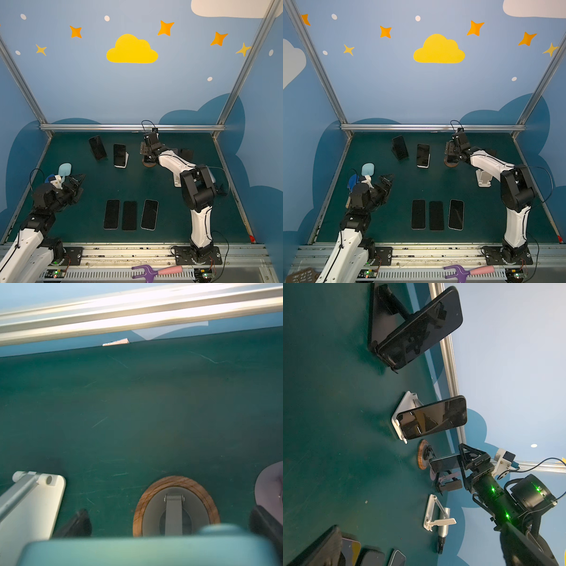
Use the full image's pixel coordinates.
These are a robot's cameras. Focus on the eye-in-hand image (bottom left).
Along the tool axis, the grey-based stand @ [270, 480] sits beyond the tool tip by 8.6 cm.
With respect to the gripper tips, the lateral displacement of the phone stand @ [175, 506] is 1.1 cm right.
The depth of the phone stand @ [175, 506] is 17.8 cm.
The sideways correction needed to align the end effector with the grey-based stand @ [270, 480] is 11.8 cm right.
